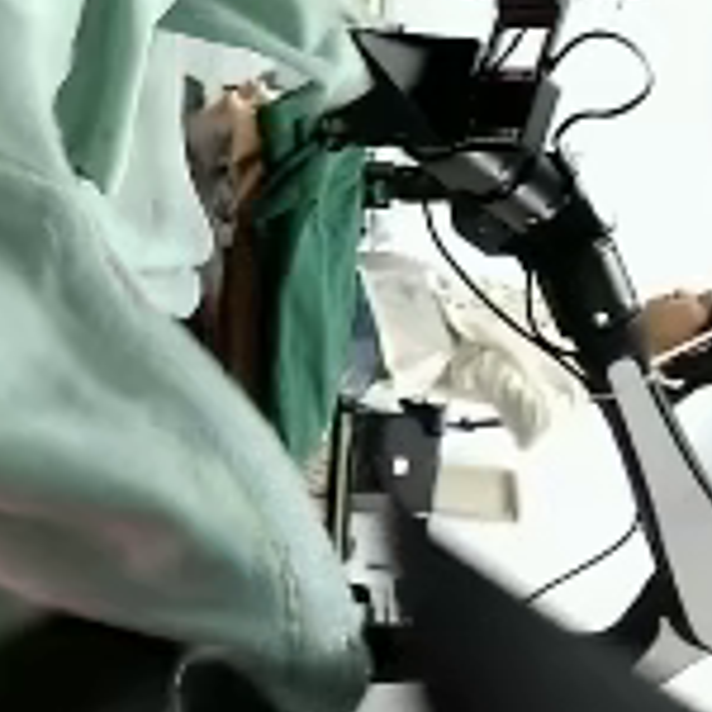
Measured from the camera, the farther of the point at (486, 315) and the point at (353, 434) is the point at (353, 434).
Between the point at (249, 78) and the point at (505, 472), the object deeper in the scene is the point at (505, 472).
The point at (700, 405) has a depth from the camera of 16.5 feet.
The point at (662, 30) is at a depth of 13.8 feet.
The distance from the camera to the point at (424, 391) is 7.4 feet.
